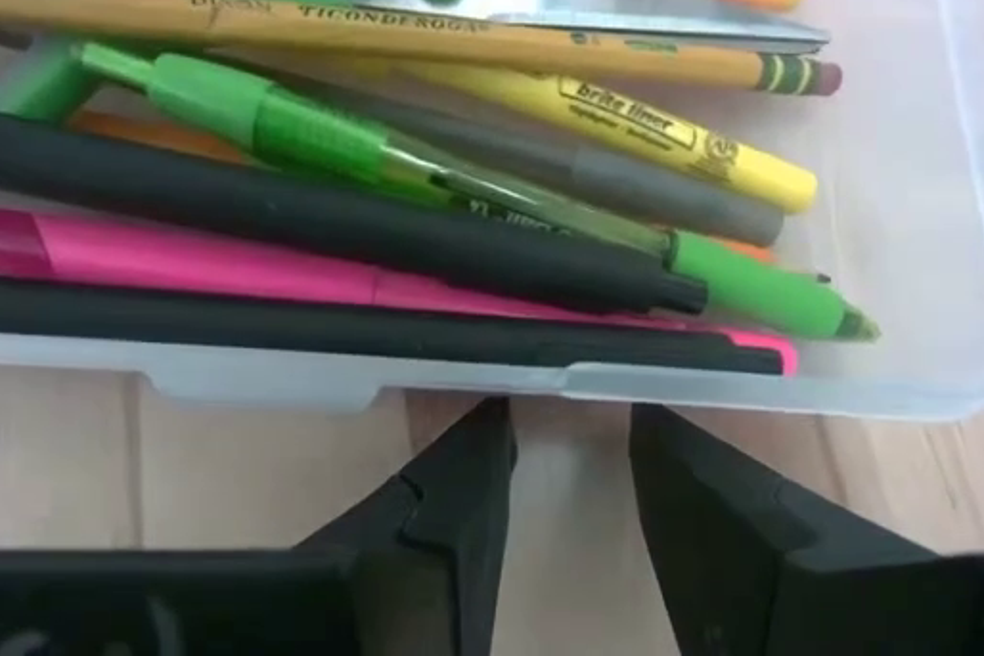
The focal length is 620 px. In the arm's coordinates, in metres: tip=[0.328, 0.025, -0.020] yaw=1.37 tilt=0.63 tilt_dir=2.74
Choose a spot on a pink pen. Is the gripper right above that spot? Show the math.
Pink pen: at (31, 245)
Where the gripper would land: (570, 423)
Offset right in the image ≈ -0.081 m
Offset up in the image ≈ 0.022 m
Image right, in the arm's axes = (cos(yaw), sin(yaw)) = (cos(1.37), sin(1.37)) = (0.199, 0.980)
Image up, in the arm's axes = (-sin(yaw), cos(yaw)) = (-0.980, 0.199)
Move = offset right × image right + offset up × image up = -0.081 × (0.199, 0.980) + 0.022 × (-0.980, 0.199) = (-0.038, -0.075) m
Goal = tip + move = (0.328, 0.025) + (-0.038, -0.075) = (0.290, -0.050) m
Length of the move = √((-0.038)² + (-0.075)²) = 0.084 m
Lined up (within 0.02 m)? 0.084 ≥ 0.02, so no
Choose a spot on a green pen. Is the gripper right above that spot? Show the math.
Green pen: at (293, 132)
Where the gripper would land: (570, 423)
Offset right in the image ≈ -0.046 m
Offset up in the image ≈ 0.040 m
Image right, in the arm's axes = (cos(yaw), sin(yaw)) = (cos(1.37), sin(1.37)) = (0.199, 0.980)
Image up, in the arm's axes = (-sin(yaw), cos(yaw)) = (-0.980, 0.199)
Move = offset right × image right + offset up × image up = -0.046 × (0.199, 0.980) + 0.040 × (-0.980, 0.199) = (-0.048, -0.037) m
Goal = tip + move = (0.328, 0.025) + (-0.048, -0.037) = (0.280, -0.012) m
Length of the move = √((-0.048)² + (-0.037)²) = 0.061 m
Lined up (within 0.02 m)? 0.061 ≥ 0.02, so no
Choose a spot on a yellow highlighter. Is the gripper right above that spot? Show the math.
Yellow highlighter: at (575, 104)
Where the gripper would land: (570, 423)
Offset right in the image ≈ -0.002 m
Offset up in the image ≈ 0.053 m
Image right, in the arm's axes = (cos(yaw), sin(yaw)) = (cos(1.37), sin(1.37)) = (0.199, 0.980)
Image up, in the arm's axes = (-sin(yaw), cos(yaw)) = (-0.980, 0.199)
Move = offset right × image right + offset up × image up = -0.002 × (0.199, 0.980) + 0.053 × (-0.980, 0.199) = (-0.052, 0.009) m
Goal = tip + move = (0.328, 0.025) + (-0.052, 0.009) = (0.276, 0.034) m
Length of the move = √((-0.052)² + 0.009²) = 0.053 m
Lined up (within 0.02 m)? 0.053 ≥ 0.02, so no
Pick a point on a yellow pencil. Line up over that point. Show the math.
Yellow pencil: at (129, 12)
Where the gripper would land: (570, 423)
Offset right in the image ≈ -0.072 m
Offset up in the image ≈ 0.057 m
Image right, in the arm's axes = (cos(yaw), sin(yaw)) = (cos(1.37), sin(1.37)) = (0.199, 0.980)
Image up, in the arm's axes = (-sin(yaw), cos(yaw)) = (-0.980, 0.199)
Move = offset right × image right + offset up × image up = -0.072 × (0.199, 0.980) + 0.057 × (-0.980, 0.199) = (-0.070, -0.059) m
Goal = tip + move = (0.328, 0.025) + (-0.070, -0.059) = (0.258, -0.034) m
Length of the move = √((-0.070)² + (-0.059)²) = 0.092 m
Lined up already (within 0.02 m)? 0.092 ≥ 0.02, so no
